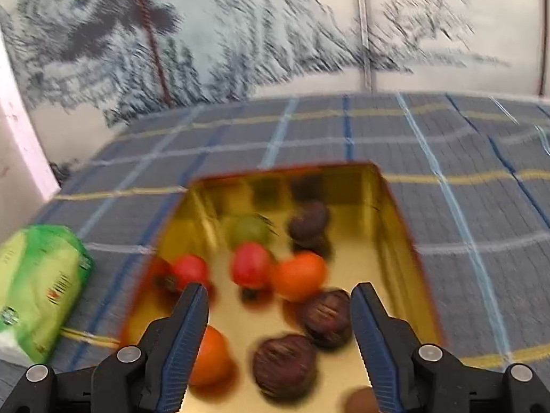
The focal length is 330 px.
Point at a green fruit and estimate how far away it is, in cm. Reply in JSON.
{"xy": [250, 227], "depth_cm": 26.3}
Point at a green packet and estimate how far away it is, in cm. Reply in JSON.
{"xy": [19, 301], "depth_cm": 19.9}
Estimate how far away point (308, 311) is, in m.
0.203
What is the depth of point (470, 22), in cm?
59.6
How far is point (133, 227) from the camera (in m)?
0.345
